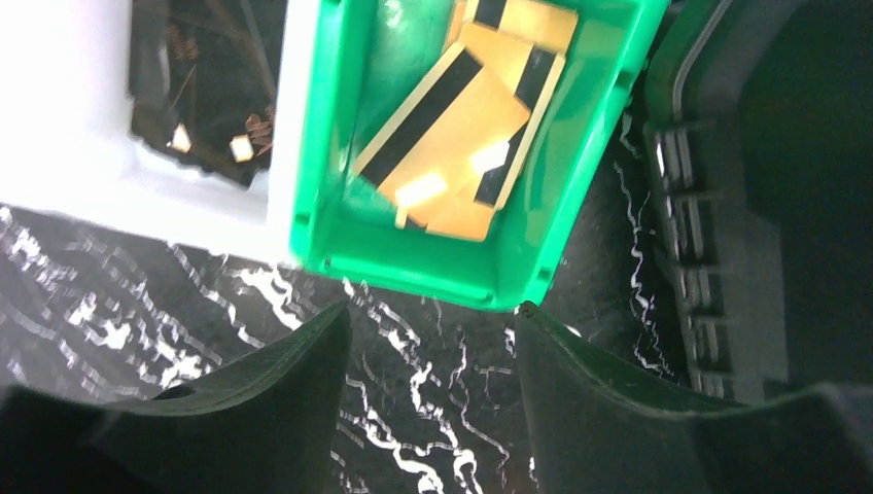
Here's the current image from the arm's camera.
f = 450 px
Operator: Please report the left/right offset of the card at [462, 115] from the gripper.
Robot: 1.7 centimetres to the right or so.
Operator: What is the depth value of the card at [462, 115]?
Robot: Depth: 23.1 centimetres.
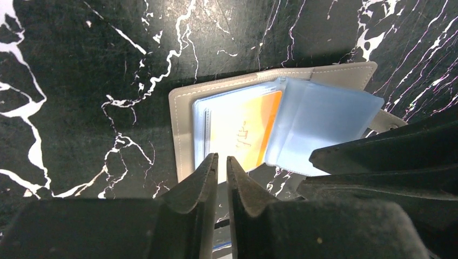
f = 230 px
Operator: Please report the left/right offset of the card holder at [345, 75] from the gripper.
Robot: 9.8 centimetres to the right or so.
Operator: What is the depth value of the card holder at [345, 75]?
Robot: Depth: 18.4 centimetres.
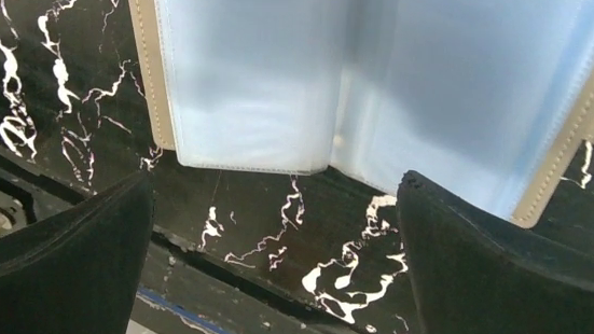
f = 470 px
Operator: Please report the left/right offset of the card holder at [372, 56] from the gripper.
Robot: 3.3 centimetres to the right or so.
Operator: What is the depth value of the card holder at [372, 56]?
Robot: Depth: 15.6 centimetres.
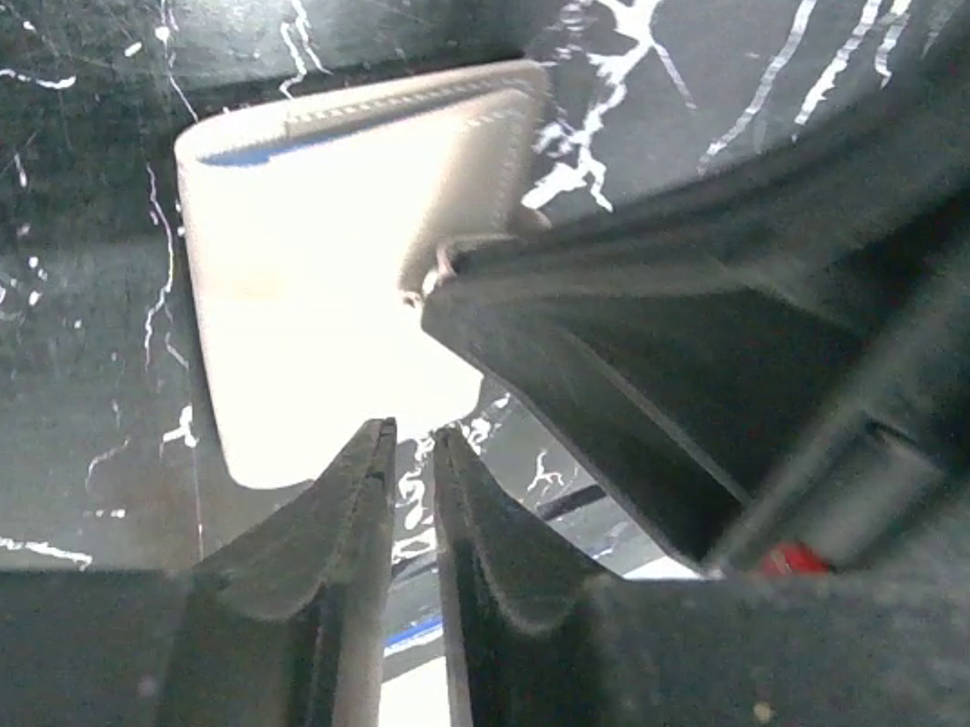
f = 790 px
Operator: Please report the left/right offset of the card holder at [343, 178] from the gripper.
Robot: 1.3 centimetres to the left or so.
Operator: What is the depth value of the card holder at [343, 178]?
Robot: Depth: 15.4 centimetres.
